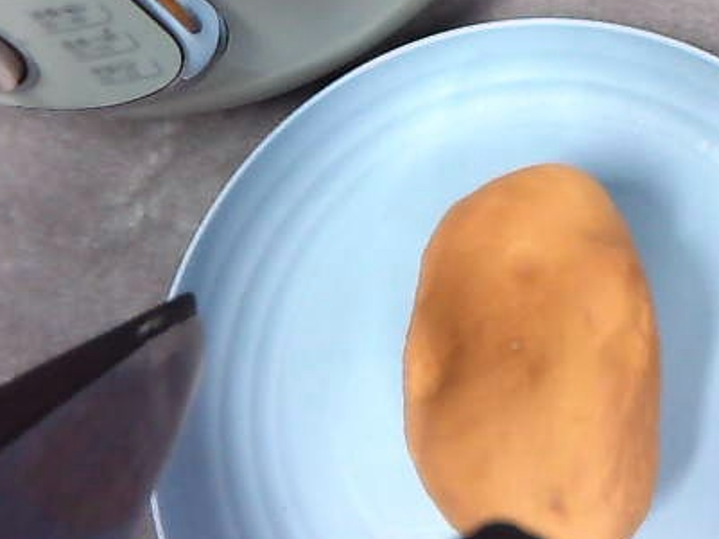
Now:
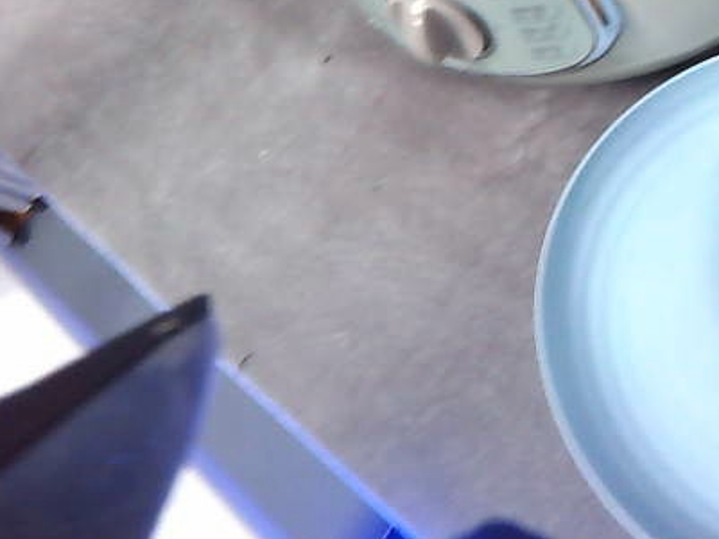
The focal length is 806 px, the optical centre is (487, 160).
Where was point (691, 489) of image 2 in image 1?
out of view
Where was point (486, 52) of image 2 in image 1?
[29, 79]
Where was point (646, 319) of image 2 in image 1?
[312, 420]
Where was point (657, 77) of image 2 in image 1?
[305, 93]
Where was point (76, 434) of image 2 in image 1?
on the gripper
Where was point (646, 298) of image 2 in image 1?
[311, 390]
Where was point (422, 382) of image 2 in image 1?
out of view
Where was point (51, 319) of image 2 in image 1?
out of view
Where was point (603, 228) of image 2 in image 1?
[248, 302]
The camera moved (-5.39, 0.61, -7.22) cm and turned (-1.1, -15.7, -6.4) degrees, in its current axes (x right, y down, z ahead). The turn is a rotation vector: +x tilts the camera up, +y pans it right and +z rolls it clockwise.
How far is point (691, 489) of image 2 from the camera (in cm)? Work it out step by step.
Match in image 1: out of view, so can't triangulate
Estimated depth ≈ 28.2 cm
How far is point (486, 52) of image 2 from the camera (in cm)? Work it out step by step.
Match in image 1: (29, 79)
Lens distortion: small
Without the rotation = (29, 79) rotated by (1.1, 15.7, 6.4) degrees = (297, 39)
Shift in x = 297 - 486 = -189 px
Pixels from centre = 297 - 487 = -190 px
Depth = (focal length × move right - pixels from centre × move ahead) / shift = (806 × (-5.39) - (-190) × (-7.22)) / (-189) = (-4344.34 - 1371.8) / (-189) = -5716.14 / (-189) = 30.2 cm
